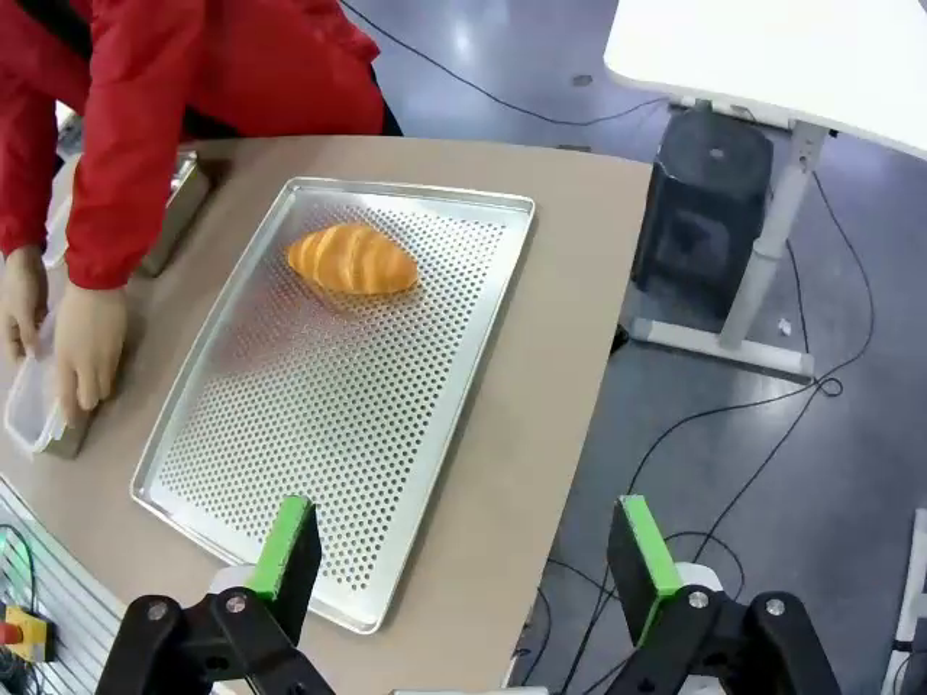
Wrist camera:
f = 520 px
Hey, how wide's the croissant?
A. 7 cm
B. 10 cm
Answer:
A
